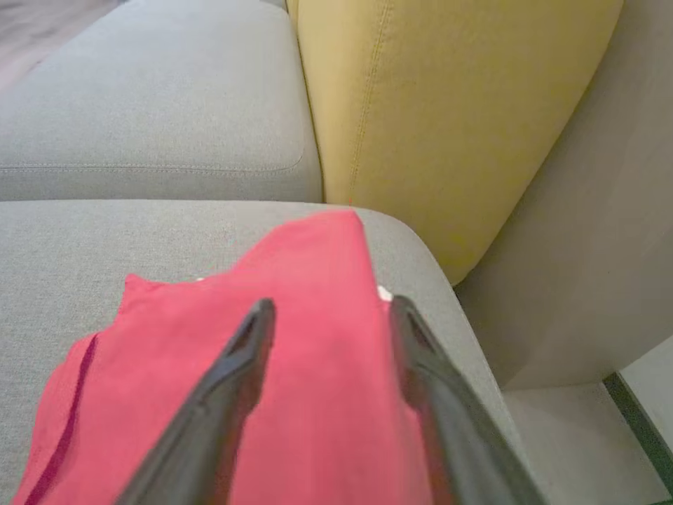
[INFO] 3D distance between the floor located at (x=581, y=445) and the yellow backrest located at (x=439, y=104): 26.2 inches
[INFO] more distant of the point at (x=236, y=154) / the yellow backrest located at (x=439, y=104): the point at (x=236, y=154)
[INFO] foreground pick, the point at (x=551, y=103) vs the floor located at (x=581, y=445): the point at (x=551, y=103)
